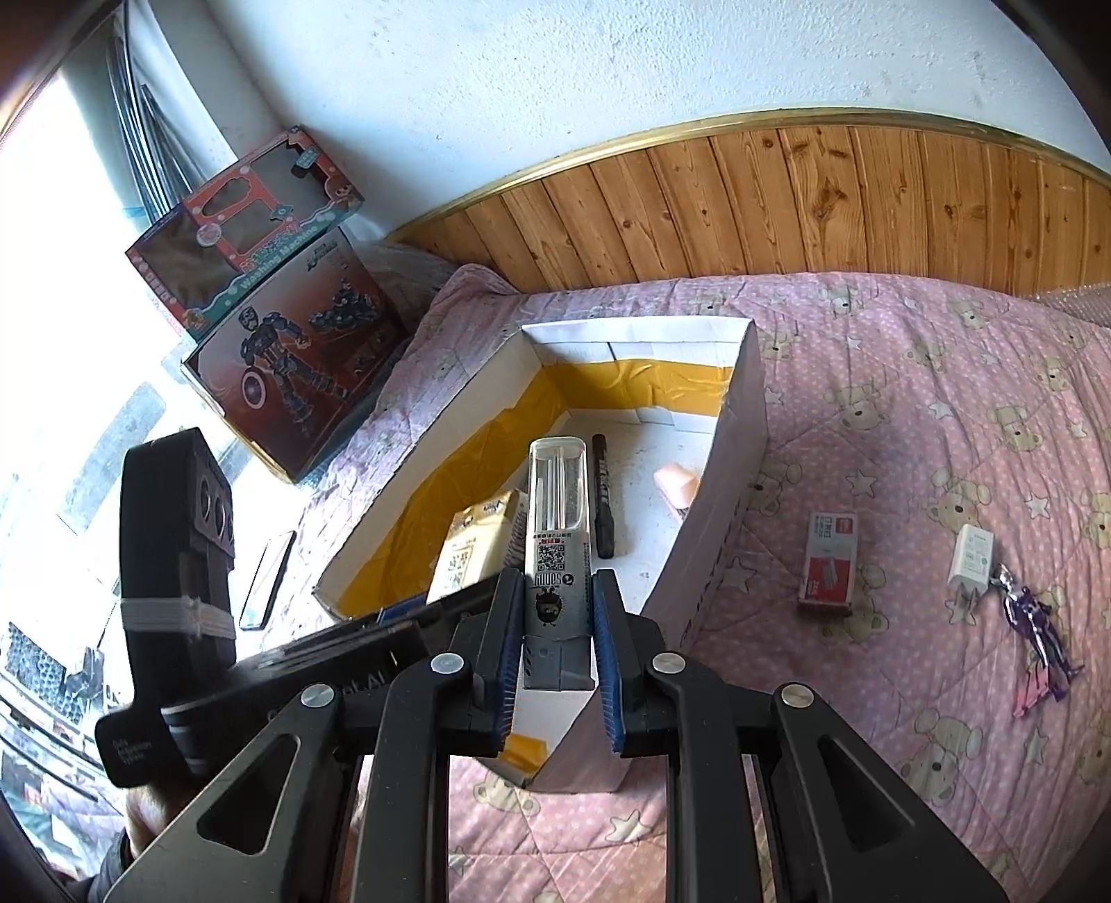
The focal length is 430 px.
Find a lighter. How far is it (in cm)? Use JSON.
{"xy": [557, 553], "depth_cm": 12.1}
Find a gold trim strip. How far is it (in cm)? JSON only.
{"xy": [410, 227], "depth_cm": 75.0}
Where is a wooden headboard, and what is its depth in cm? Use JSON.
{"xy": [784, 189], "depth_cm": 39.3}
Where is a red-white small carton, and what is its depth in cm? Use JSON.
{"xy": [831, 537], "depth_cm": 24.2}
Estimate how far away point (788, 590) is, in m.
0.250
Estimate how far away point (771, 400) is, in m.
0.362
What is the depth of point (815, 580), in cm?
23.1
